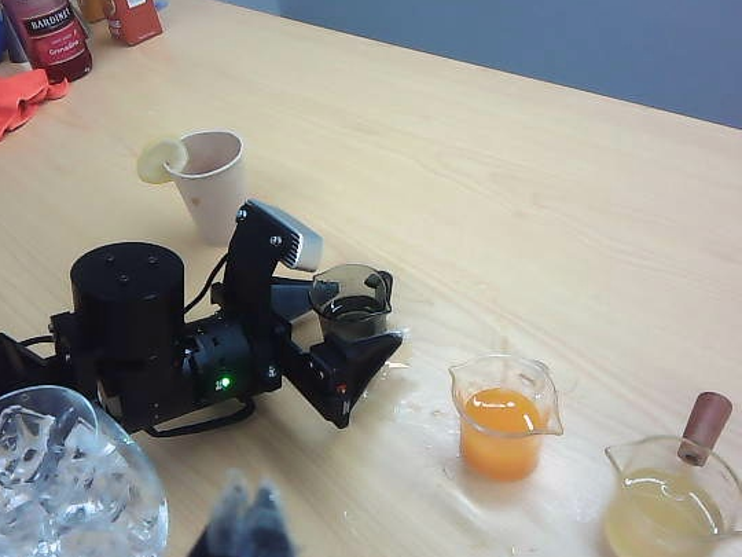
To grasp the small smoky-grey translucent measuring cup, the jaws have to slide right.
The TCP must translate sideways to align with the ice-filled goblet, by 95 millimeters to the left.
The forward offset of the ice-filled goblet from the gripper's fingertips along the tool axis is 95 millimeters.
